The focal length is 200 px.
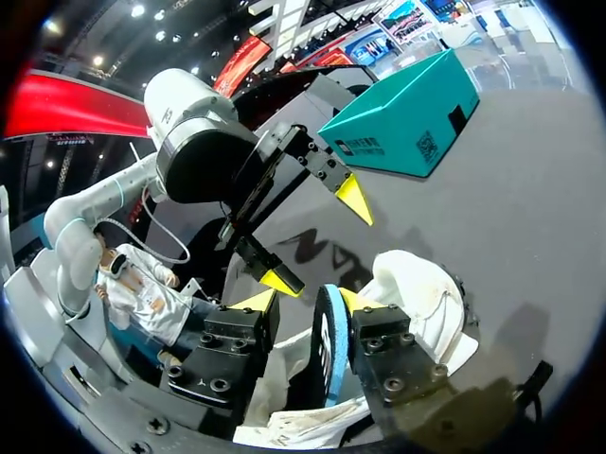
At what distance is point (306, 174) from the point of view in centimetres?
264.7

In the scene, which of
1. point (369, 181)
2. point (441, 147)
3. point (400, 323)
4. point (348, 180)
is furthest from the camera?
point (369, 181)

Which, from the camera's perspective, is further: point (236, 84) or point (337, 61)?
point (337, 61)

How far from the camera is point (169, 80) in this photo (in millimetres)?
183

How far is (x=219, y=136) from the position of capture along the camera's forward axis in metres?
0.125

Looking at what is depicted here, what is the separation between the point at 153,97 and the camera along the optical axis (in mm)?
181

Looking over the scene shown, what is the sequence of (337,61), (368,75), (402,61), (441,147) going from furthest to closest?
(337,61) → (402,61) → (368,75) → (441,147)

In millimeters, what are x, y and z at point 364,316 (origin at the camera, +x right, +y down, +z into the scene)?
(25, 43, 78)

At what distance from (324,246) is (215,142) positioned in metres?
0.310

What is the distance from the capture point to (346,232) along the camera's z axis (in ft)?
1.233

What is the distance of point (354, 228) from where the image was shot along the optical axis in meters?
0.361

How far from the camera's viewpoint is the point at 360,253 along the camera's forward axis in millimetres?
304

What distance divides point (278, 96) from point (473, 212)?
263.9cm

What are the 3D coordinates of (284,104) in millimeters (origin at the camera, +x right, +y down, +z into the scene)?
(-297, -1471, 2301)

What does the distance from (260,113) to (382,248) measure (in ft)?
8.281

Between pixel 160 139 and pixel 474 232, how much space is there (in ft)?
1.282

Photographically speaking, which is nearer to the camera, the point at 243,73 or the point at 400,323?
the point at 400,323

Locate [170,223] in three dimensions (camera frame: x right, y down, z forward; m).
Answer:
(-1.871, 0.079, 2.301)

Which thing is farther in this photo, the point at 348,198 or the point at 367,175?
the point at 367,175

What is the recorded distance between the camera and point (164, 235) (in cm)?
226.6

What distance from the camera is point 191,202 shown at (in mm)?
148

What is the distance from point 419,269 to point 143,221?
3.335 metres

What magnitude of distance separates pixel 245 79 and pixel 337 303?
21.669ft
